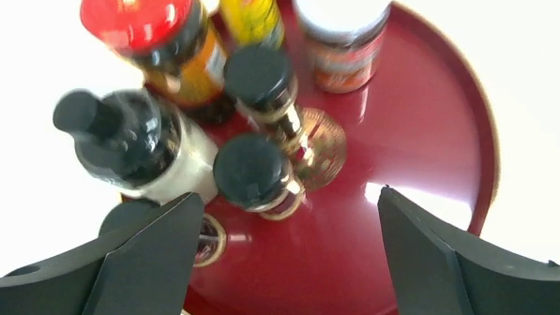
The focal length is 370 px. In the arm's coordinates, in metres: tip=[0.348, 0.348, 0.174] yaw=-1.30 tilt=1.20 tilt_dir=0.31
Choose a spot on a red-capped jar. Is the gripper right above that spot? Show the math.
Red-capped jar: at (143, 7)
Where the gripper would land: (318, 235)
Gap right in the image ≈ -0.081 m
Gap up in the image ≈ 0.111 m
Image right, in the arm's axes = (cos(yaw), sin(yaw)) = (cos(-1.30), sin(-1.30)) = (0.267, -0.964)
Image up, in the arm's axes = (-sin(yaw), cos(yaw)) = (0.964, 0.267)
Move = gap right * image right + gap up * image up = -0.081 * (0.267, -0.964) + 0.111 * (0.964, 0.267) = (0.085, 0.108) m
New position = tip + move = (0.348, 0.348) + (0.085, 0.108) = (0.433, 0.456) m
Distance to move = sqrt(0.085^2 + 0.108^2) = 0.137 m
Lined up (within 0.02 m)? 0.137 >= 0.02, so no
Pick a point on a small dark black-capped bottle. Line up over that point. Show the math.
Small dark black-capped bottle: at (255, 178)
Where the gripper would land: (318, 235)
Gap right in the image ≈ -0.024 m
Gap up in the image ≈ 0.020 m
Image right, in the arm's axes = (cos(yaw), sin(yaw)) = (cos(-1.30), sin(-1.30)) = (0.267, -0.964)
Image up, in the arm's axes = (-sin(yaw), cos(yaw)) = (0.964, 0.267)
Move = gap right * image right + gap up * image up = -0.024 * (0.267, -0.964) + 0.020 * (0.964, 0.267) = (0.013, 0.028) m
New position = tip + move = (0.348, 0.348) + (0.013, 0.028) = (0.361, 0.376) m
Distance to move = sqrt(0.013^2 + 0.028^2) = 0.031 m
Already lined up (within 0.02 m)? 0.031 >= 0.02, so no
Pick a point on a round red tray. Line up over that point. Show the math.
Round red tray: at (298, 284)
Where the gripper would land: (318, 235)
Gap right in the image ≈ -0.016 m
Gap up in the image ≈ -0.036 m
Image right, in the arm's axes = (cos(yaw), sin(yaw)) = (cos(-1.30), sin(-1.30)) = (0.267, -0.964)
Image up, in the arm's axes = (-sin(yaw), cos(yaw)) = (0.964, 0.267)
Move = gap right * image right + gap up * image up = -0.016 * (0.267, -0.964) + (-0.036) * (0.964, 0.267) = (-0.039, 0.006) m
New position = tip + move = (0.348, 0.348) + (-0.039, 0.006) = (0.309, 0.354) m
Distance to move = sqrt((-0.039)^2 + 0.006^2) = 0.039 m
Already lined up (within 0.02 m)? 0.039 >= 0.02, so no
